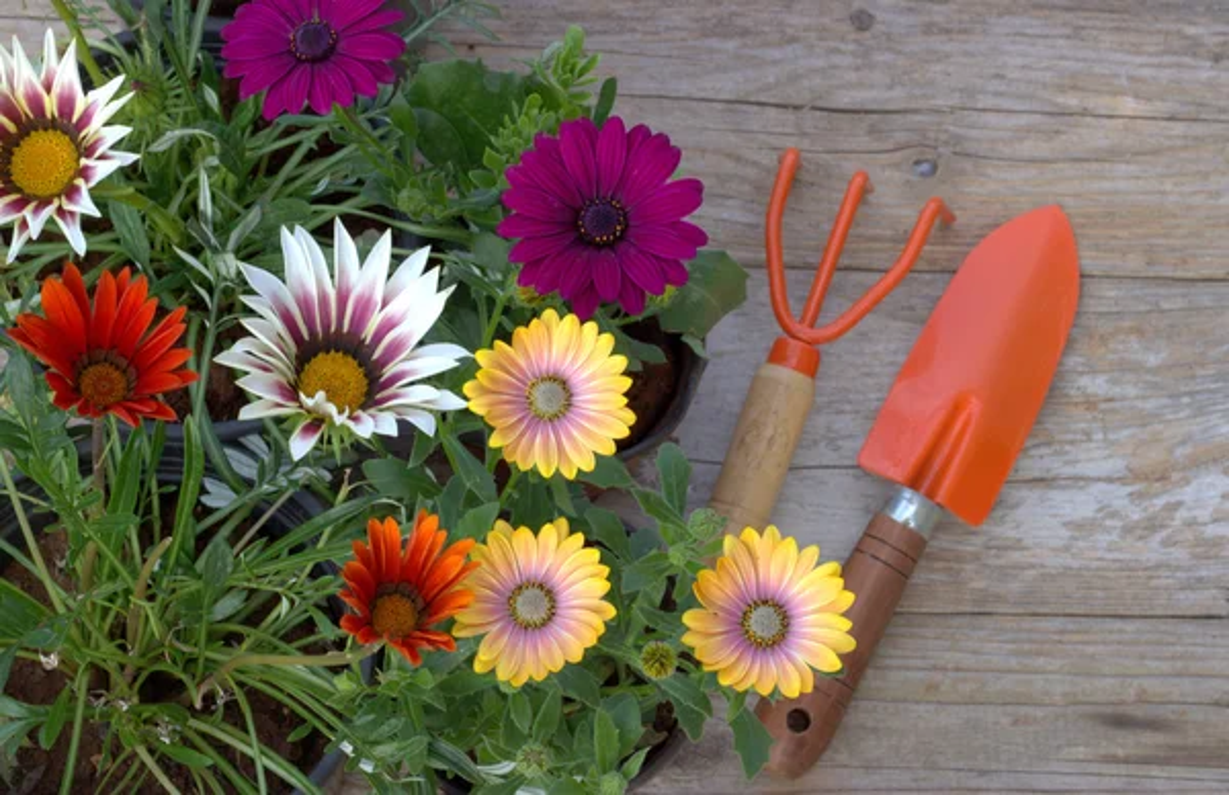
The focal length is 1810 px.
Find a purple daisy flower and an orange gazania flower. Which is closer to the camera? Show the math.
Purple daisy flower: at (601, 216), depth ≈ 64.0 cm
Orange gazania flower: at (107, 347), depth ≈ 56.4 cm
Depths: 56.4 < 64.0
Closer: orange gazania flower
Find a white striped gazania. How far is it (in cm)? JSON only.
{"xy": [343, 341], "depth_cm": 60.5}
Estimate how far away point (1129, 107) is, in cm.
88.1
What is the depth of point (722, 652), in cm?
61.0
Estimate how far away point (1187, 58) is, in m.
0.883
